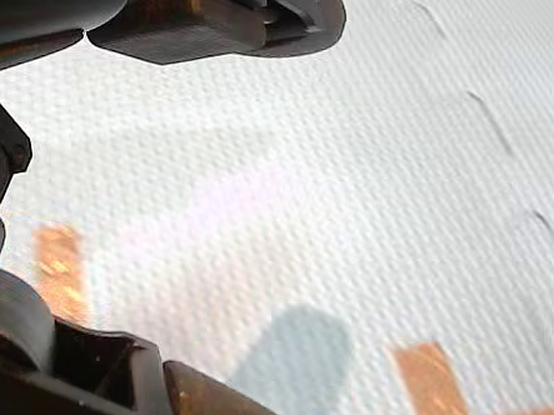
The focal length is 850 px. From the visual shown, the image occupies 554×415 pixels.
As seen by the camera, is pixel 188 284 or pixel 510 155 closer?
pixel 188 284

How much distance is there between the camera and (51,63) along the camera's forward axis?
27.6 cm

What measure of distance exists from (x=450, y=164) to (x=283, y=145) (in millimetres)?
54

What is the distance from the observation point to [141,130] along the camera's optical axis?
10.12 inches

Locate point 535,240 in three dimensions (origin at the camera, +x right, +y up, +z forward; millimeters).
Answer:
(80, -9, 248)

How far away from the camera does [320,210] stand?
24.3 centimetres

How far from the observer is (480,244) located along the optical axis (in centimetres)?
24.4

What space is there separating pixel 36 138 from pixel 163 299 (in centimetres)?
7.2

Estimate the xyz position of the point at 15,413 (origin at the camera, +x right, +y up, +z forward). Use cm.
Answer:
(-2.6, -2.0, 7.9)

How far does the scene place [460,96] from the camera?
0.292m

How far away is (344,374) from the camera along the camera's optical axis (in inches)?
8.13

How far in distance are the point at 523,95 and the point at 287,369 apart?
0.507ft

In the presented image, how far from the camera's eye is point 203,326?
0.690 ft

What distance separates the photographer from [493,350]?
218 mm

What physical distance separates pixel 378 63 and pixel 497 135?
51 millimetres

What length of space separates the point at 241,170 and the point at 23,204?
0.211ft

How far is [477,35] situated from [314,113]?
0.310ft

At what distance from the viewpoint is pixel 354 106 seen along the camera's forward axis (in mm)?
279

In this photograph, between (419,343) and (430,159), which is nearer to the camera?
(419,343)

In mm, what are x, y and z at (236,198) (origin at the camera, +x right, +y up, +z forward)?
(-11, 3, 242)
